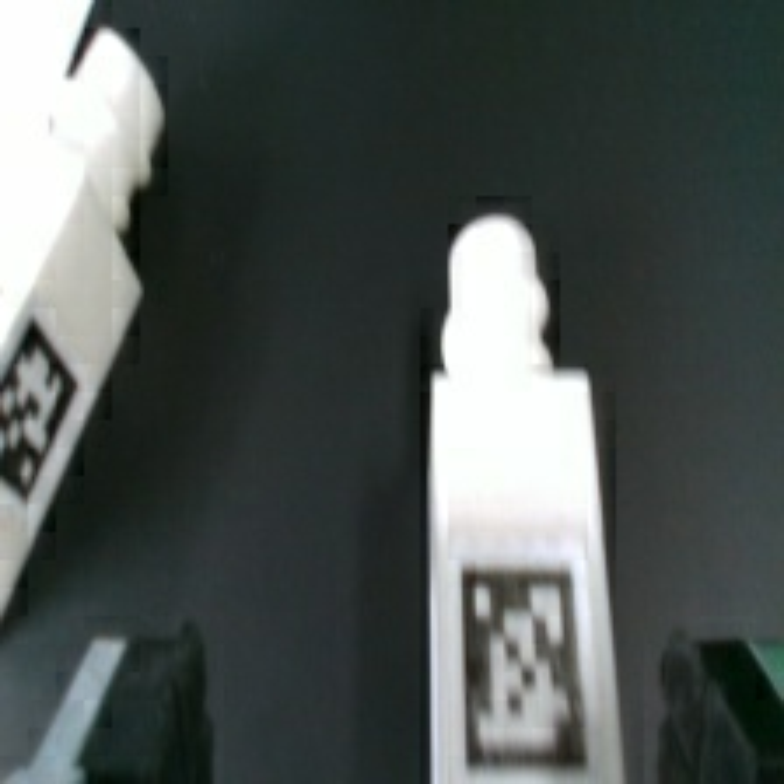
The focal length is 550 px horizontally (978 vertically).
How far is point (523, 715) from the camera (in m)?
0.092
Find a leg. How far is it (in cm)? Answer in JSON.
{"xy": [516, 491], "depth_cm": 10.2}
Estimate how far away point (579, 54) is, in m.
0.169
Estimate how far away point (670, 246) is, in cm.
15.1
